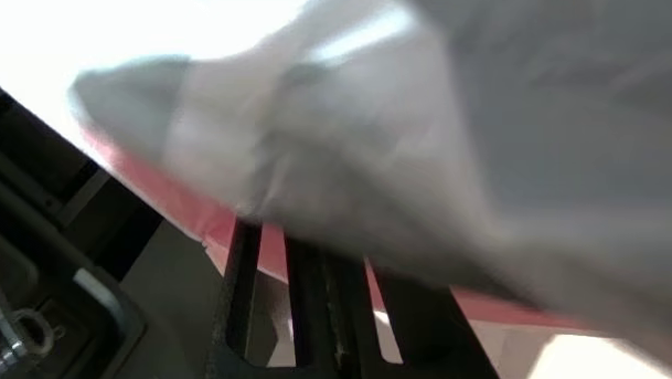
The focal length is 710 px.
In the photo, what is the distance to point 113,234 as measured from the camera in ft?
1.297

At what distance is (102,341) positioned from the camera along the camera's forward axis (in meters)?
0.335

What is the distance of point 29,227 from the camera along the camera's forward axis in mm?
339

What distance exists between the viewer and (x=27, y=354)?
0.250 m

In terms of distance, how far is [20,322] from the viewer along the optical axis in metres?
0.252

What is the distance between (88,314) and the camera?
338 mm

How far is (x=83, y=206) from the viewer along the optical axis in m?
0.374

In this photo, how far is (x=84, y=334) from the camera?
0.332 m

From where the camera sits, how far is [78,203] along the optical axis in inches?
14.72
